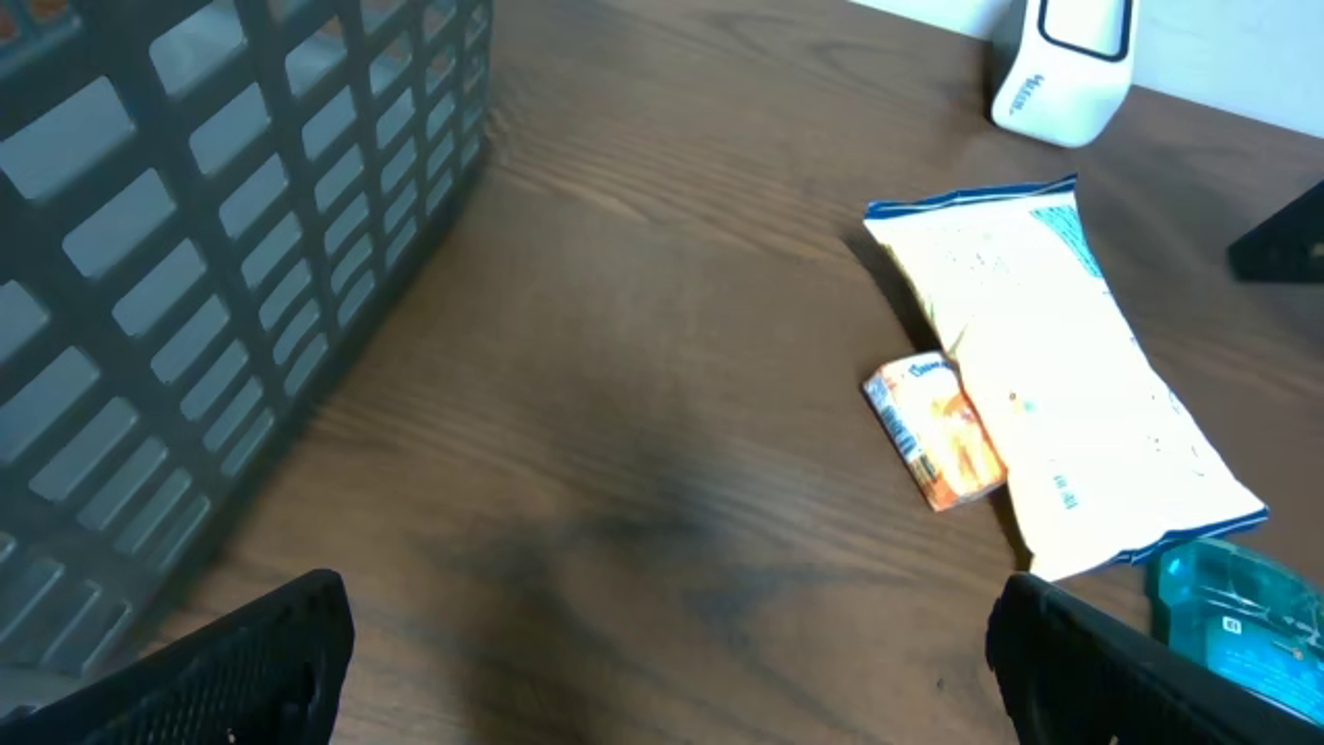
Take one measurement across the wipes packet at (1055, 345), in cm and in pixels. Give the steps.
Actual span ≈ 21.0 cm
Opposite edges: (981, 189), (1153, 549)
Span in the image = √((1153 − 981)² + (549 − 189)²) = 399 px
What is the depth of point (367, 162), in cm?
24.0
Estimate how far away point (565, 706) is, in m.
0.259
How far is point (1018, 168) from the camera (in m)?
0.497
